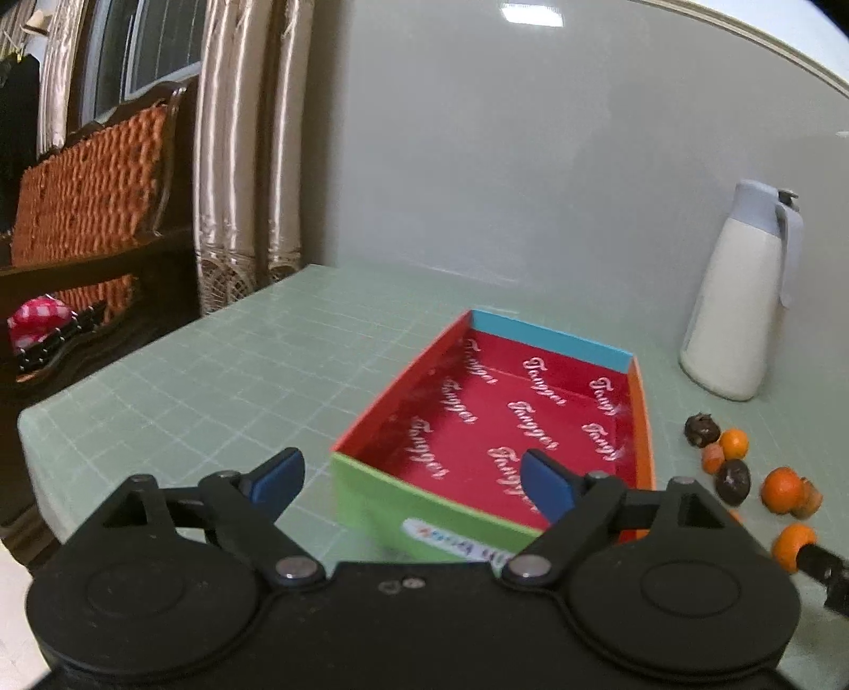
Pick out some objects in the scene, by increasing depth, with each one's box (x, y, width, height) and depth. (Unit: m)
- brown round fruit: [715, 460, 36, 47], 0.223 m
- red cardboard box: [332, 310, 322, 253], 0.257 m
- orange fruit: [701, 443, 24, 32], 0.259 m
- orange fruit: [719, 428, 30, 32], 0.263 m
- brown round fruit: [684, 413, 37, 35], 0.290 m
- beige curtain: [194, 0, 119, 313], 0.529 m

